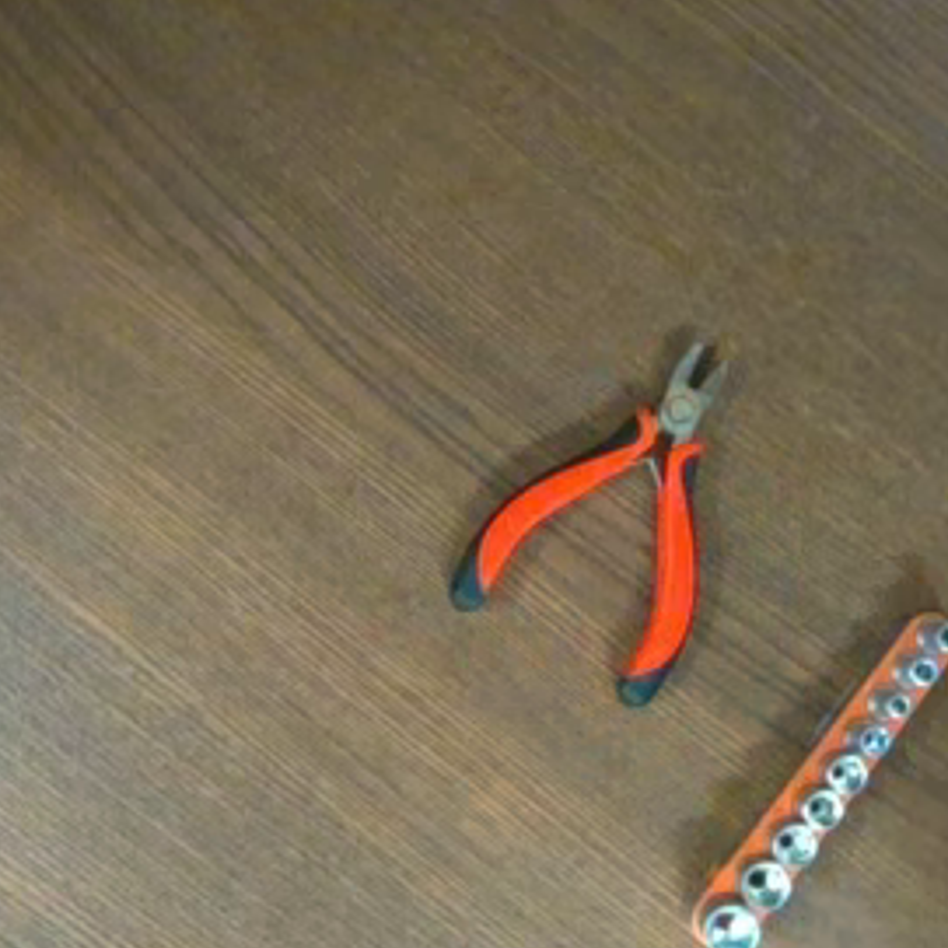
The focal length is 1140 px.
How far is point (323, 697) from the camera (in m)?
0.343
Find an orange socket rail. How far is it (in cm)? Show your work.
Pixel: (753, 886)
Edge pixels: (710, 947), (939, 617)
Apparent size = √((939 - 710)² + (947 - 617)²) = 402 px
Physical size ≈ 11.8 cm
Depth = focal length × physical size / apparent size = 1140 × 11.8 / 402 = 33.5 cm
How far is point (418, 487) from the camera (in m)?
0.351
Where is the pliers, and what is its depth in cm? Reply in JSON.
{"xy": [652, 442], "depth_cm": 34.8}
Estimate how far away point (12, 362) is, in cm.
35.0
